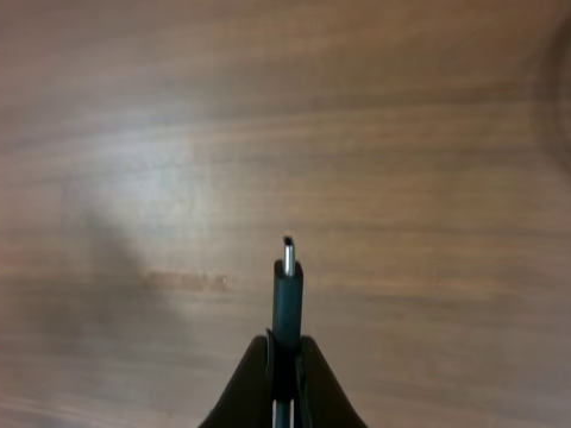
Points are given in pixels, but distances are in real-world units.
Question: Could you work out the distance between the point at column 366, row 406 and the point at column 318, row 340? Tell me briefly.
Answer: About 0.066 m.

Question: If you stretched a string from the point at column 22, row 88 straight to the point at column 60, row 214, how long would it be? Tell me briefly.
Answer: 0.154 m

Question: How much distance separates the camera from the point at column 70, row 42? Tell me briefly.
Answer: About 0.414 m.

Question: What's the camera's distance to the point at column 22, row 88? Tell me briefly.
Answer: Roughly 0.433 m.

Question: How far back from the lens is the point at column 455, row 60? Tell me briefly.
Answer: I'd estimate 0.308 m.

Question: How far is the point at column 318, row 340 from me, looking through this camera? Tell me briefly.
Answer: About 0.335 m.

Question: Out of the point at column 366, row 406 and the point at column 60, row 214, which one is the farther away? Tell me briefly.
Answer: I'd go with the point at column 60, row 214.

